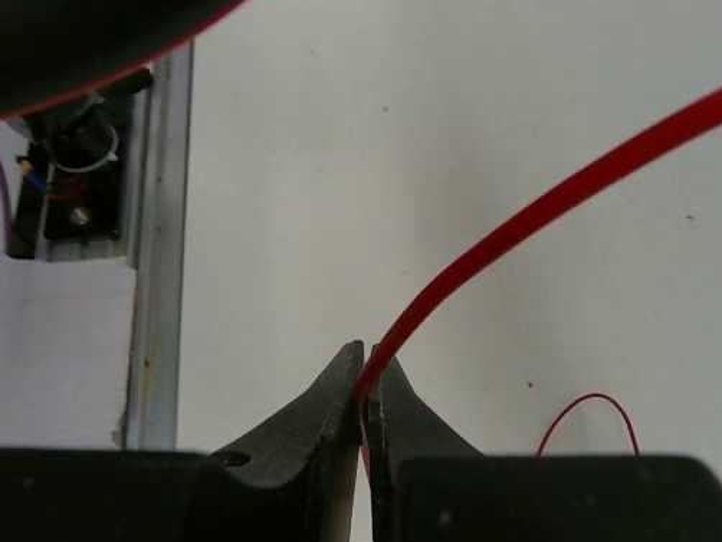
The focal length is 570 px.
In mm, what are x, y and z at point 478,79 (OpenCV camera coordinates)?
(131, -213, 630)

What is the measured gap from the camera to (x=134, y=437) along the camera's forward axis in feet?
1.50

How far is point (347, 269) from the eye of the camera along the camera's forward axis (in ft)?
1.71

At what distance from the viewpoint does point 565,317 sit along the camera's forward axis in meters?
0.49

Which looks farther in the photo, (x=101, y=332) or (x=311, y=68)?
(x=311, y=68)

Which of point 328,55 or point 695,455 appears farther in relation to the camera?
point 328,55

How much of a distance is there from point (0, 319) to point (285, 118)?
33.1 cm

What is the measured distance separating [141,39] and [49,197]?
49.4 cm

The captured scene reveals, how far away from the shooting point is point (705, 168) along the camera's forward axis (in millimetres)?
563

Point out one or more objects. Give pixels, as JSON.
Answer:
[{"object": "cord", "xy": [577, 197]}]

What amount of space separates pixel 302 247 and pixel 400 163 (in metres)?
0.14

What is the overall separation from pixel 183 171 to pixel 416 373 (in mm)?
315

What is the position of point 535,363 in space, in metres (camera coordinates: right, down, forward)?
(0.150, 0.079, 0.473)

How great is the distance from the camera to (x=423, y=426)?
90 mm

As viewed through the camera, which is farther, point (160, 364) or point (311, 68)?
point (311, 68)

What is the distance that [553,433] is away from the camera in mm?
444

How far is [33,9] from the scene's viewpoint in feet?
0.40

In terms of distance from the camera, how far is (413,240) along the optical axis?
535 mm
